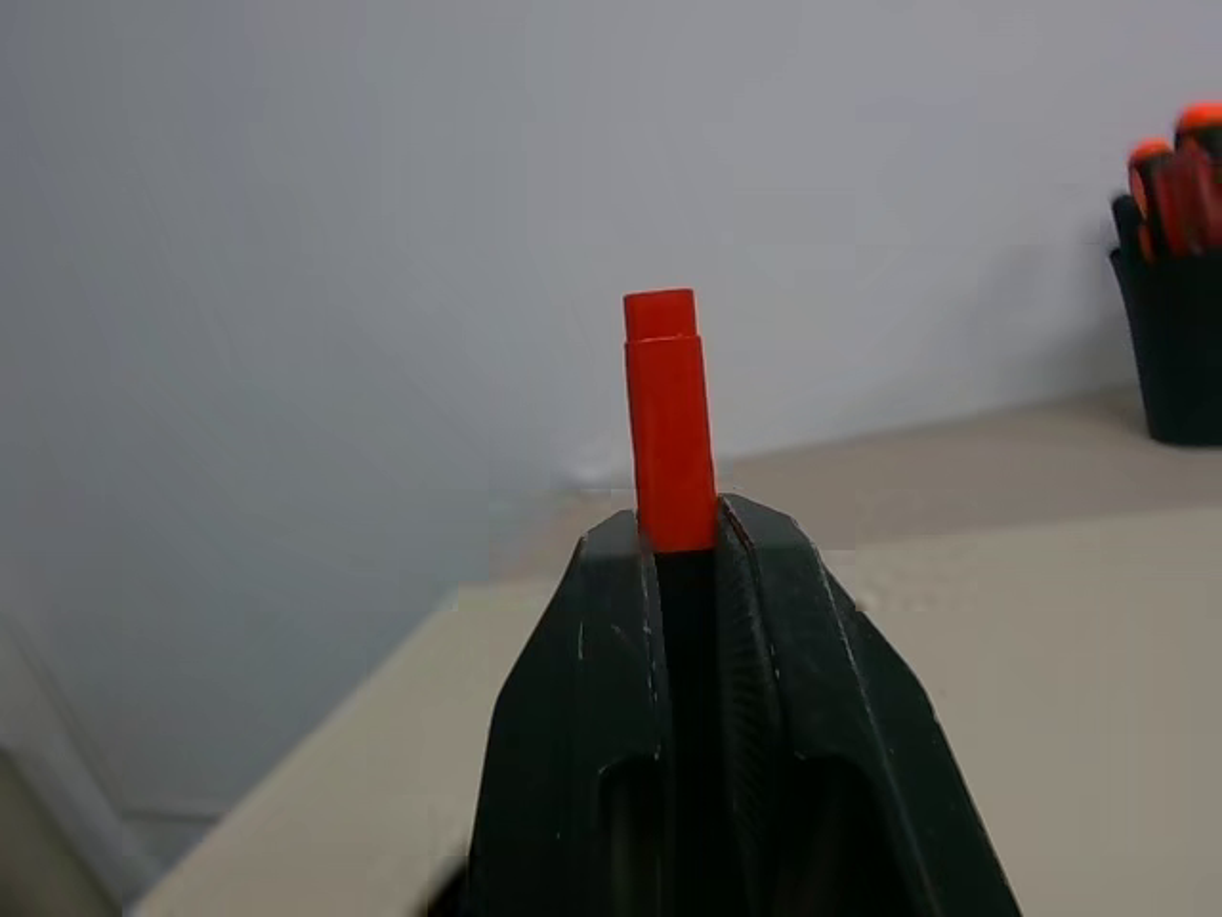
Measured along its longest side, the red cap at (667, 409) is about 3.4 cm.
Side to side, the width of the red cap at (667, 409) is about 1.0 cm.
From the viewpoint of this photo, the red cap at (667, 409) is 9.4 cm away.
